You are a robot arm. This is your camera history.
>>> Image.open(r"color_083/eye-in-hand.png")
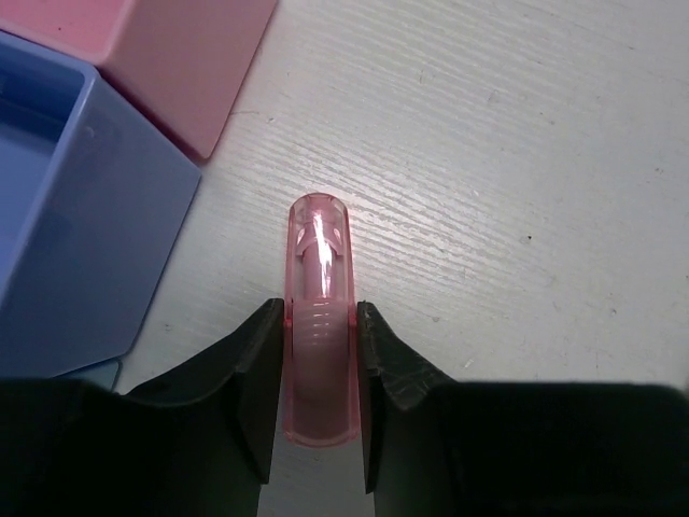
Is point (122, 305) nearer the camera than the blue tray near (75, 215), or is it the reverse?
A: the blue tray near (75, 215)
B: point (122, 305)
A: the blue tray near (75, 215)

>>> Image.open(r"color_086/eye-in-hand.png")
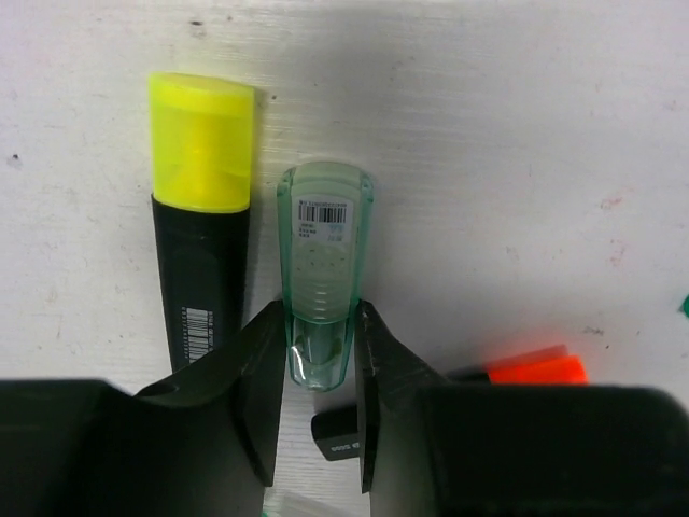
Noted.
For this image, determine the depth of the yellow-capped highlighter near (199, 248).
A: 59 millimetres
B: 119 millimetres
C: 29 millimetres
B: 119 millimetres

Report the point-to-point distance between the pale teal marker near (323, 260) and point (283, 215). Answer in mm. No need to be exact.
17 millimetres

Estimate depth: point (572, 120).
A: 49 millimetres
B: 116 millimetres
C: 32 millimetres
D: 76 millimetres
B: 116 millimetres

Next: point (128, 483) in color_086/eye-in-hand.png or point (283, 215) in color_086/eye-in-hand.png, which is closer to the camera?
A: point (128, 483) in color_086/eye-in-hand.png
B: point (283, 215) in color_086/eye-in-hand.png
A: point (128, 483) in color_086/eye-in-hand.png

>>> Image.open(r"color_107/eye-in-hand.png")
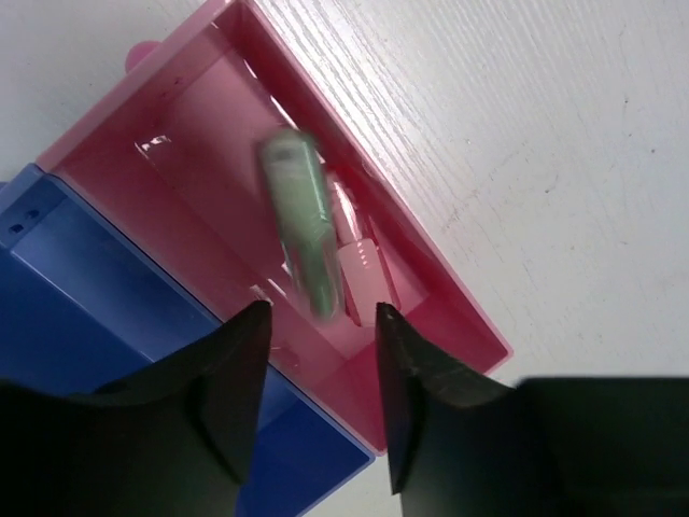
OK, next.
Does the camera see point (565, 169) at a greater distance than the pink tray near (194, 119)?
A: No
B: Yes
B: Yes

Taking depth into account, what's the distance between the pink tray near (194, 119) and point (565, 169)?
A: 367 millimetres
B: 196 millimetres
B: 196 millimetres

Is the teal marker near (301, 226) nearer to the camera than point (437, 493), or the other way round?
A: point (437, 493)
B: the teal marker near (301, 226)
A: point (437, 493)

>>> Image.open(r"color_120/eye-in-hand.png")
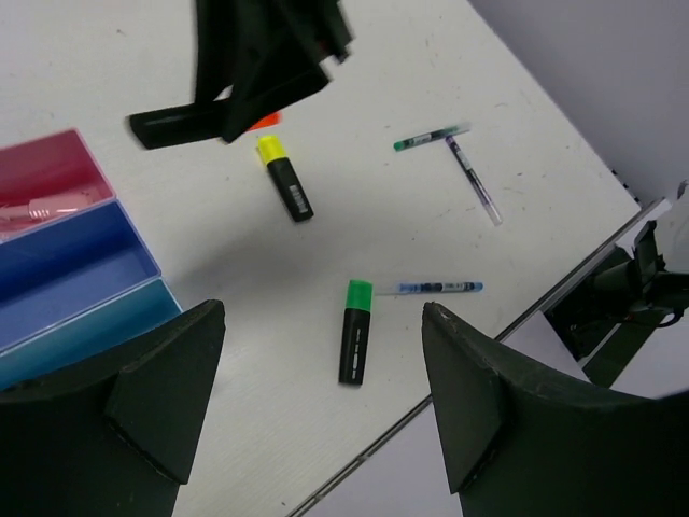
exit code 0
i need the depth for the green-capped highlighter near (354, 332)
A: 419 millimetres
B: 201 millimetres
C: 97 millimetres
A: 419 millimetres

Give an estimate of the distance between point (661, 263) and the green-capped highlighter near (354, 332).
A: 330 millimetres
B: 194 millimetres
A: 330 millimetres

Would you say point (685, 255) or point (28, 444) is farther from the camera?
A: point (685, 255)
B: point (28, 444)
A: point (685, 255)

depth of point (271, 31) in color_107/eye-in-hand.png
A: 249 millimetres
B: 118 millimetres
B: 118 millimetres

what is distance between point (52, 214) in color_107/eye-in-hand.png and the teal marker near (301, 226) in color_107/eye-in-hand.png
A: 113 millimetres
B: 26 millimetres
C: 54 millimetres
A: 113 millimetres

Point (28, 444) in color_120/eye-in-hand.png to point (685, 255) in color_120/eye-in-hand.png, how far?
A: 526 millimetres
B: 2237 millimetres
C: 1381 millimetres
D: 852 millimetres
A: 526 millimetres

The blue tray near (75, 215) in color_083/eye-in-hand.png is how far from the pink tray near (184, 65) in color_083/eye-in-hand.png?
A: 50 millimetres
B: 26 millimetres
A: 50 millimetres

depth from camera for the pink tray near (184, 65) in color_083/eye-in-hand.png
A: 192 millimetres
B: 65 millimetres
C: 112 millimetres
C: 112 millimetres

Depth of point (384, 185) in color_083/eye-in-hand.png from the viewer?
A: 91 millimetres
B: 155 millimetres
B: 155 millimetres

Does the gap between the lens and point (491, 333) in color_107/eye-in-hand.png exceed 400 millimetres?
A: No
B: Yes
A: No

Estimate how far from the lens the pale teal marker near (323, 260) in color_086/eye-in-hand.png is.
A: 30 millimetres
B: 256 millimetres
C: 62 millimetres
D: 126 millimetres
D: 126 millimetres

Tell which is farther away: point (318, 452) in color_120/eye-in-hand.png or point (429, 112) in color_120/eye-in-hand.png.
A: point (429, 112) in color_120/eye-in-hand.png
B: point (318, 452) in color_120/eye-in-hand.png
A: point (429, 112) in color_120/eye-in-hand.png

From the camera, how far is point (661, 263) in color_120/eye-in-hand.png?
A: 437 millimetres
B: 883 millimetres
A: 437 millimetres

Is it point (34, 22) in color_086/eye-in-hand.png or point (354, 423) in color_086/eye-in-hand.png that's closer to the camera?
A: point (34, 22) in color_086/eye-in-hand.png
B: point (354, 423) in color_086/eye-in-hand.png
A: point (34, 22) in color_086/eye-in-hand.png

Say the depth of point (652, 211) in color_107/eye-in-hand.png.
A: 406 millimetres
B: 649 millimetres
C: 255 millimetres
C: 255 millimetres

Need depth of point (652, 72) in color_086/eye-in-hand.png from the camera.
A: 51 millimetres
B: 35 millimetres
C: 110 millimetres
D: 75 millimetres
C: 110 millimetres

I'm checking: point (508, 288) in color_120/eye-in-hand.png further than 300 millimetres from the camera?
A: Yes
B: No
A: Yes

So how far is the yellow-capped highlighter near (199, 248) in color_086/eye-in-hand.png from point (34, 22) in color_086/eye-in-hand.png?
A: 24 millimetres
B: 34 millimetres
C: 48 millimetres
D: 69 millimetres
D: 69 millimetres

